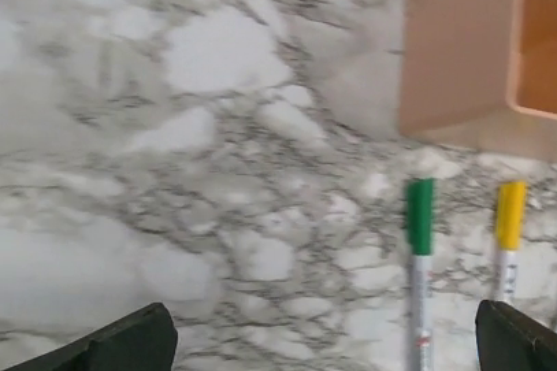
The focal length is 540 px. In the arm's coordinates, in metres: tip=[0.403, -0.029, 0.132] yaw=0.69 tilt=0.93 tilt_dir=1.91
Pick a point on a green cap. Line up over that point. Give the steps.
Green cap: at (419, 195)
Where the gripper would land: (229, 281)
Offset right in the picture: about 0.099 m
Offset up in the picture: about 0.043 m
Picture right, in the arm's axes = (cos(yaw), sin(yaw)) = (cos(0.69), sin(0.69)) = (0.771, 0.637)
Picture up, in the arm's axes = (-sin(yaw), cos(yaw)) = (-0.637, 0.771)
Move = offset right * picture right + offset up * picture up = 0.099 * (0.771, 0.637) + 0.043 * (-0.637, 0.771) = (0.049, 0.096) m
Target = tip + move = (0.403, -0.029) + (0.049, 0.096) = (0.452, 0.067) m
Distance to move = sqrt(0.049^2 + 0.096^2) = 0.108 m
Lined up already (within 0.02 m)? 0.108 >= 0.02, so no
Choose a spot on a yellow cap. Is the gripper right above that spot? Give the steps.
Yellow cap: at (511, 201)
Where the gripper would land: (229, 281)
Offset right in the picture: about 0.162 m
Offset up in the picture: about 0.041 m
Picture right, in the arm's axes = (cos(yaw), sin(yaw)) = (cos(0.69), sin(0.69)) = (0.771, 0.637)
Picture up, in the arm's axes = (-sin(yaw), cos(yaw)) = (-0.637, 0.771)
Move = offset right * picture right + offset up * picture up = 0.162 * (0.771, 0.637) + 0.041 * (-0.637, 0.771) = (0.099, 0.135) m
Target = tip + move = (0.403, -0.029) + (0.099, 0.135) = (0.502, 0.106) m
Distance to move = sqrt(0.099^2 + 0.135^2) = 0.167 m
Lined up (within 0.02 m)? 0.167 >= 0.02, so no
